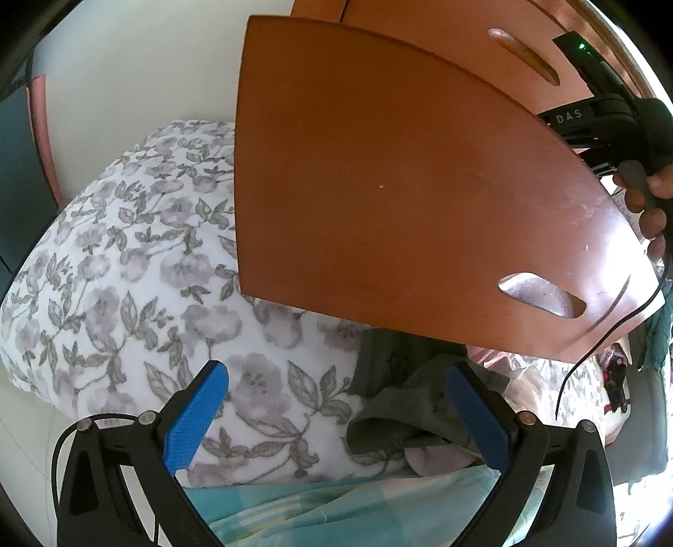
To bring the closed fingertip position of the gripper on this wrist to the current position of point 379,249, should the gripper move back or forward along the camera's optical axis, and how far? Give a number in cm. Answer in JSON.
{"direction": "back", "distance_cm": 1.9}

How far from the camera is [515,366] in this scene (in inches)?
8.39

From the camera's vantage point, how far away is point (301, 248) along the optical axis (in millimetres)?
116

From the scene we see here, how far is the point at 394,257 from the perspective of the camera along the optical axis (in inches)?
4.50

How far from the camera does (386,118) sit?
66 millimetres

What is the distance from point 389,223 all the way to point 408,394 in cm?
16.4

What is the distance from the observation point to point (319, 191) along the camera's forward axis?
0.091m

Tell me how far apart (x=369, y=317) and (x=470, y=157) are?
0.361 ft

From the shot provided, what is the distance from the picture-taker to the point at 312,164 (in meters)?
0.082

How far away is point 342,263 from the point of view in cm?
12.1

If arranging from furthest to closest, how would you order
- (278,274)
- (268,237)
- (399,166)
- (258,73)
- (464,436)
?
(464,436)
(278,274)
(268,237)
(399,166)
(258,73)

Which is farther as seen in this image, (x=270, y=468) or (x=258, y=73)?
(x=270, y=468)

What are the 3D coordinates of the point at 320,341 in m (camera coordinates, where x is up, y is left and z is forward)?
(-0.057, 0.016, 0.280)

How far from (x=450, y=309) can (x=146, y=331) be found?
0.293 metres

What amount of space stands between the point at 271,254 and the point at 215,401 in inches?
2.88

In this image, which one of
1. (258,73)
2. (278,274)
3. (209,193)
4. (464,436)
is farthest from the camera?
(209,193)

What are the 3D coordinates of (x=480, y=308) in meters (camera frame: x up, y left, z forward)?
(-0.011, -0.087, 0.137)

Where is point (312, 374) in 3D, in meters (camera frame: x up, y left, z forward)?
(-0.088, 0.024, 0.257)

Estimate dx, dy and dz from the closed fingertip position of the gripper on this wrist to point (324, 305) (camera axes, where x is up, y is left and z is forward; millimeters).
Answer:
(25, 6, 21)

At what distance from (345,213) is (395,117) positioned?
0.142 ft

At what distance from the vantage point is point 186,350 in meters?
0.233

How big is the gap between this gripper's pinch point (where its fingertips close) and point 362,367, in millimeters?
148

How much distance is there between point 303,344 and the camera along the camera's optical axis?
0.273m

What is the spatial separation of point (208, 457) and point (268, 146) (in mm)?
248

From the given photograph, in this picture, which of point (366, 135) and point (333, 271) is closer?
point (366, 135)

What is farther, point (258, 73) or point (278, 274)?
point (278, 274)

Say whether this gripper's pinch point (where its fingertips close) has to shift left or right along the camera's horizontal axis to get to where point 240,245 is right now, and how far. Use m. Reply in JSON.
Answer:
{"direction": "left", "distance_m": 0.046}
